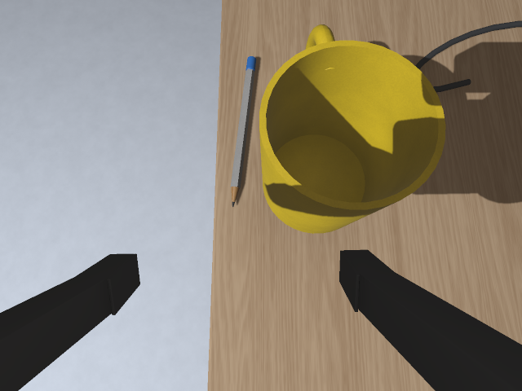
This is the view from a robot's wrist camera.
1. What move in the plane at right angles to the fingers makes the tool tip face the mug at (346, 133) head-on? I need it in centimetres. Leave out the unit. Positive means right and up.
6.9, 4.8
2. How much further along its pointing direction must the tool tip go to reach the level of the pencil at (242, 128)? I need it in centimetres. Leave out the unit.
13.4
3. Does pixel (291, 388) lie left or right of the jaws?
right
4. Is the gap between the fingertips and pixel (362, 158) smaller than 8 centimetres? Write 1 for yes and 0 for no.
0
